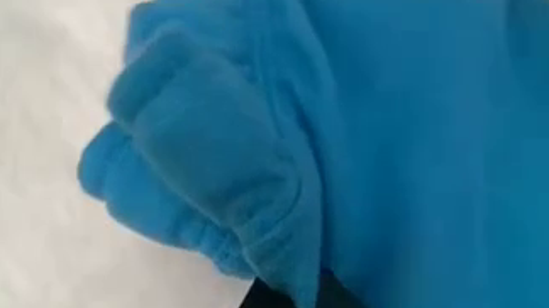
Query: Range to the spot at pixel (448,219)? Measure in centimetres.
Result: From the lens, the spot at pixel (448,219) is about 15.1 centimetres away.
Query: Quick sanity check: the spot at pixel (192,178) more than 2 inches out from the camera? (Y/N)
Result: Y
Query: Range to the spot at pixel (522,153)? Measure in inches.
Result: Relative to the camera, the spot at pixel (522,153) sits at a depth of 6.5 inches.
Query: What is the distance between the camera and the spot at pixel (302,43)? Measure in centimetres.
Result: From where the picture was taken, the spot at pixel (302,43) is about 12.3 centimetres away.
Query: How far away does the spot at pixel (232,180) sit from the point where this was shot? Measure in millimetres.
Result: The depth of the spot at pixel (232,180) is 105 millimetres.
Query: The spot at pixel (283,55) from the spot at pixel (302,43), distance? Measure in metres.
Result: The Euclidean distance from the spot at pixel (283,55) to the spot at pixel (302,43) measures 0.005 metres.
